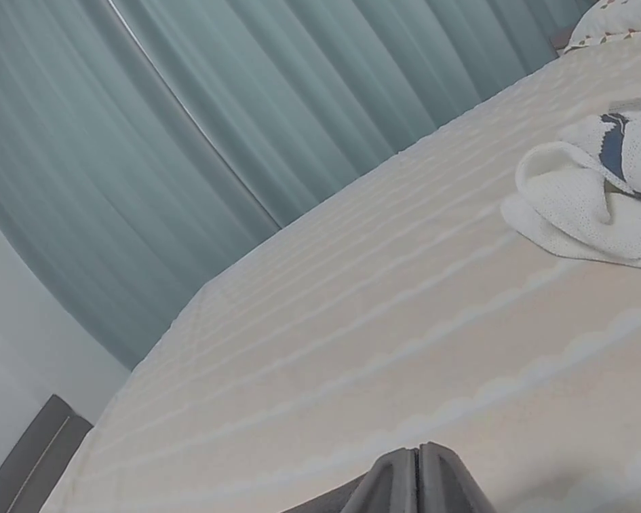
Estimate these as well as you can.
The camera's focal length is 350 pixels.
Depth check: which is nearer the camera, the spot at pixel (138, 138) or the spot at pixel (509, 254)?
the spot at pixel (509, 254)

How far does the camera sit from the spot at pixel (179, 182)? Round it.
1.61 m

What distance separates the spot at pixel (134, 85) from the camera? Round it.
1.43 m

